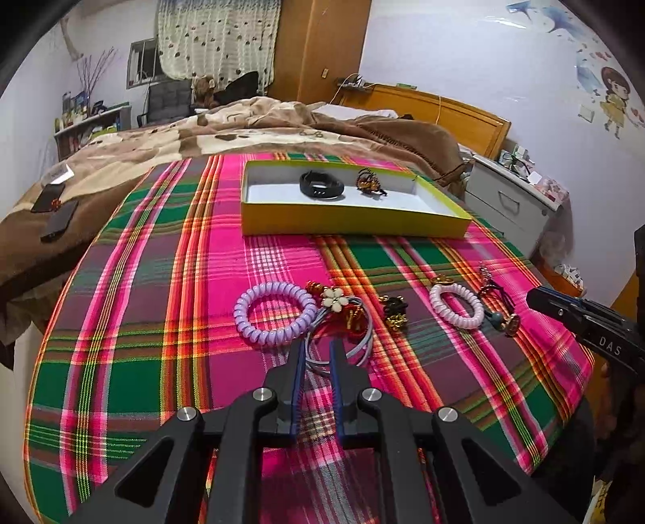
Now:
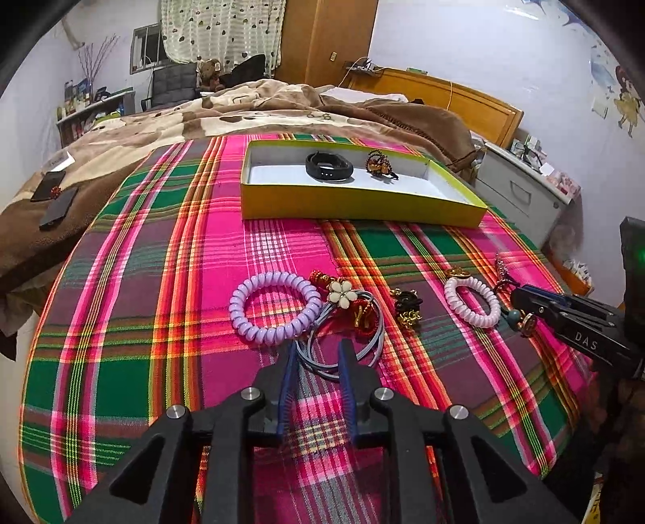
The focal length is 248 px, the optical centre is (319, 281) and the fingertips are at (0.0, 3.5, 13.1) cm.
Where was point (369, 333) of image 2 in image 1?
[359, 334]
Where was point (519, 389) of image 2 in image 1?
[504, 384]
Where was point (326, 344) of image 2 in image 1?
[321, 345]
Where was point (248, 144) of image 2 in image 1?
[245, 164]
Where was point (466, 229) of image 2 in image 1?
[452, 240]
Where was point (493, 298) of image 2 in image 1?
[477, 302]
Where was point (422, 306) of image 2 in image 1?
[408, 310]
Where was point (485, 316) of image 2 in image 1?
[469, 318]
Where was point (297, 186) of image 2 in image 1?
[292, 204]
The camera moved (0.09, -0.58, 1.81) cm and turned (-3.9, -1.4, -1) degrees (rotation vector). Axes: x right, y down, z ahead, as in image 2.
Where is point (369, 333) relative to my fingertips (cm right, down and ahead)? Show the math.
In image 1: (359, 334)
Lens distortion: small
Corrected for the turn = (359, 334) rotated by (3.9, 1.4, 1) degrees = (364, 317)
Parallax in y = 317 − 333 = -16 px
Pixels from centre = 317 − 281 = 36 px
Depth = (focal length × move down − pixels from centre × move ahead) ÷ parallax = (248 × (-0.58) − 36 × 1.81) ÷ (-16) = (-143.84 − 65.16) ÷ (-16) = -209 ÷ (-16) = 13.1 cm
Right of the camera = (x − centre x) × depth ÷ focal length = (369 − 319) × 13.1 ÷ 248 = 2.6 cm
Down from the camera = (y − centre y) × depth ÷ focal length = (333 − 281) × 13.1 ÷ 248 = 2.7 cm
From the fingertips = (right, down, depth) − fingertips = (2.6, 2.7, 13.1) − (0.0, 3.5, 13.1) = (2.6, -0.8, 0.0) cm
Between the fingers? maybe
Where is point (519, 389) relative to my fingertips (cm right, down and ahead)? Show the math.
In image 1: (504, 384)
Lens distortion: too large to triangulate
Depth by eye ≈ 12.1 cm
Right of the camera ≈ 14.3 cm
Down from the camera ≈ 7.7 cm
From the fingertips = (right, down, depth) − fingertips = (14.3, 7.7, 12.1) − (0.0, 3.5, 13.1) = (14.3, 4.2, -1.0) cm
Between the fingers? no
